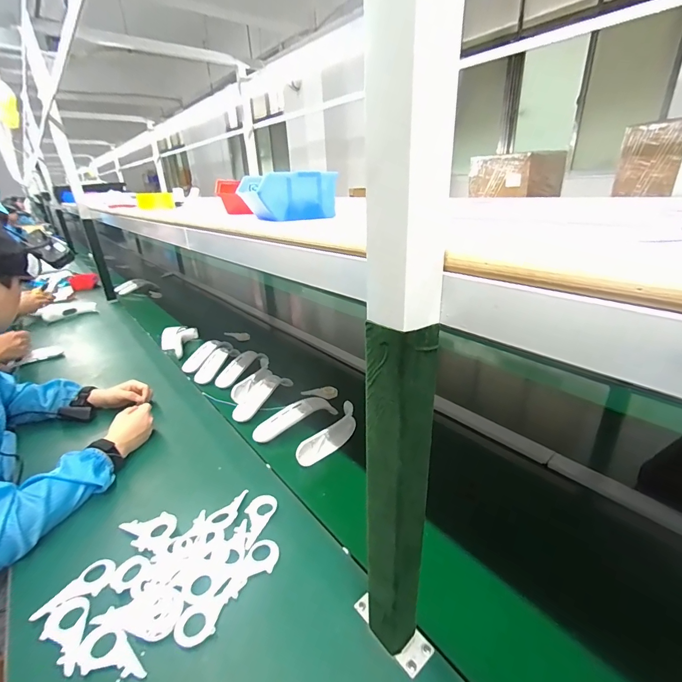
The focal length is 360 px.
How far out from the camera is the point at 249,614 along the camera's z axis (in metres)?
0.454

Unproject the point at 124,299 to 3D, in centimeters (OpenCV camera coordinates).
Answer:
(-111.4, -21.5, 187.6)

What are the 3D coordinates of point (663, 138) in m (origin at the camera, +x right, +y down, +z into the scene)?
(1.367, -0.858, 1.494)

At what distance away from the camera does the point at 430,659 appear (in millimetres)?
400

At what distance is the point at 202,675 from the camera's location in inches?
15.72

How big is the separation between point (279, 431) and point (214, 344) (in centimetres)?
51.8

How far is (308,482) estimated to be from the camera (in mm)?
677

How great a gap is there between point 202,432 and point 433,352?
69.7 cm

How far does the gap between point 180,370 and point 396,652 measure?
0.946m

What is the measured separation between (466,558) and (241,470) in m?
0.424

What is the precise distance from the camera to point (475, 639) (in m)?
0.486

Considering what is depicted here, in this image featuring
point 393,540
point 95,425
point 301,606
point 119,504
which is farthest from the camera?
point 95,425

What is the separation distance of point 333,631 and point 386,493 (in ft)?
0.824

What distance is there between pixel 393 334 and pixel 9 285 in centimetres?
75.6

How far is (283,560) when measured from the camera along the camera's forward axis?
519 millimetres

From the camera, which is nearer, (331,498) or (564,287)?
(564,287)

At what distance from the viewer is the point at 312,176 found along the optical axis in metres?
0.534

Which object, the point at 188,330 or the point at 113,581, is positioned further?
the point at 188,330

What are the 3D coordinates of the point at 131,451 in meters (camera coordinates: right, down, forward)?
(-0.435, 0.229, 0.751)

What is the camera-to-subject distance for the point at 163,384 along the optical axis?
104.9cm

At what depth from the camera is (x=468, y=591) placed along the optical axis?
519mm

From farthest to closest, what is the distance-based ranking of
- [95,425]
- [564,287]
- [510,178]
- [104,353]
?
1. [510,178]
2. [104,353]
3. [95,425]
4. [564,287]
